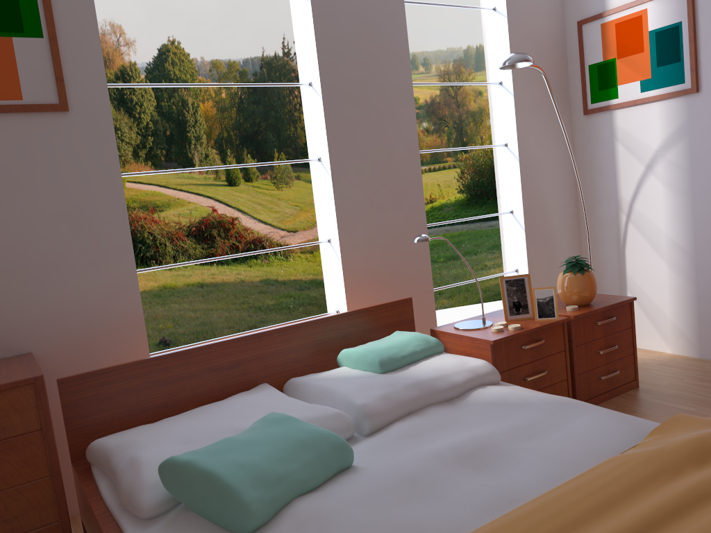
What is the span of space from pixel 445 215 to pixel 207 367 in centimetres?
340

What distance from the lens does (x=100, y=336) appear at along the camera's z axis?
226 centimetres

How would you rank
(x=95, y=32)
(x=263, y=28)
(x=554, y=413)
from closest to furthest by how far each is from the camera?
(x=554, y=413), (x=95, y=32), (x=263, y=28)

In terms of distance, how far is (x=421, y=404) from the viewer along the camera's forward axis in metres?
2.01

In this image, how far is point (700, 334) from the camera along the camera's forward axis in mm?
3147

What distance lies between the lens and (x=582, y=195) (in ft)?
11.0

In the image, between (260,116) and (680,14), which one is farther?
(260,116)

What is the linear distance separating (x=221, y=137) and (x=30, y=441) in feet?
10.4

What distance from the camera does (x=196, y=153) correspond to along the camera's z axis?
4.53 metres

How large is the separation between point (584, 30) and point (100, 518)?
330 cm

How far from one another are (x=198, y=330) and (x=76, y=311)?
240 cm

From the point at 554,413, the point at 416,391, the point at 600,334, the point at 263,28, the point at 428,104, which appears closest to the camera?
the point at 554,413

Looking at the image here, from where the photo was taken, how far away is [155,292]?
14.5 feet

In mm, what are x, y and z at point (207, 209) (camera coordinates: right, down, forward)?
(-1100, -422, 4589)

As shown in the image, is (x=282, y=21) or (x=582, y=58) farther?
(x=282, y=21)

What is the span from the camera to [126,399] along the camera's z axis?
207cm

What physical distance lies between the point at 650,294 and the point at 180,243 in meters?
3.11

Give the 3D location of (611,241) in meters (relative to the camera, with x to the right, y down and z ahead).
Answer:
(1.45, -0.14, 3.50)

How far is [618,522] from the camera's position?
1201 millimetres

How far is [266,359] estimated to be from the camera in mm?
2343

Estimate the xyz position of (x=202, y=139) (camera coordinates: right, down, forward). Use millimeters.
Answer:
(-1129, -935, 4542)

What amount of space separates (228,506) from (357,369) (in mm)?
957

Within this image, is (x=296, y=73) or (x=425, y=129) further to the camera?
(x=425, y=129)
